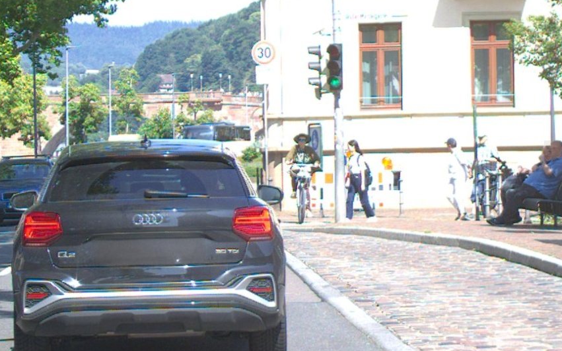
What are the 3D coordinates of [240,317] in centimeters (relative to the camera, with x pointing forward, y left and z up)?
(1371, 25, -85)

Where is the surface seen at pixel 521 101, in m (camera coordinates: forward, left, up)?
(54.88, -5.80, 1.77)

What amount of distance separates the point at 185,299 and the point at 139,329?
33 centimetres

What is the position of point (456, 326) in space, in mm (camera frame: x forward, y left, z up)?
(17182, -1329, -1139)

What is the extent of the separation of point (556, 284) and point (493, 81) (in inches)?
1322

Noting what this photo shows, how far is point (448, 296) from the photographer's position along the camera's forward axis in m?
20.2

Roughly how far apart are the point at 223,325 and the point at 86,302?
0.84 meters

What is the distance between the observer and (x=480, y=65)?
54.8m

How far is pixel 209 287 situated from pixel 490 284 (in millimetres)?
8625

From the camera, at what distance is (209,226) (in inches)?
540

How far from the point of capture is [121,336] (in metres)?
13.7

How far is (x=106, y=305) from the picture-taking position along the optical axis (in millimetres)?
13697

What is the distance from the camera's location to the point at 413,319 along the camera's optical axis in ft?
59.5

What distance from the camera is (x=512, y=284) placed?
22064 mm

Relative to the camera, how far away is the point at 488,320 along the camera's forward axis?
1789 centimetres

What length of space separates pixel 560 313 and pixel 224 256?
5195mm

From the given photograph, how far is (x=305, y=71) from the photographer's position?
55199mm

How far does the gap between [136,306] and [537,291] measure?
7863 mm
